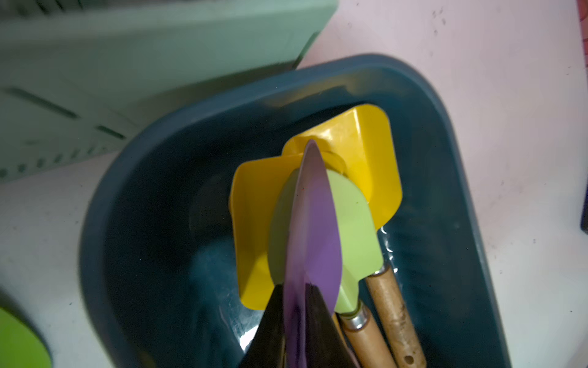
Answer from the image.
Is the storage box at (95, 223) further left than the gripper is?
Yes.
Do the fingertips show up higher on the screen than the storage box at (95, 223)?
No.
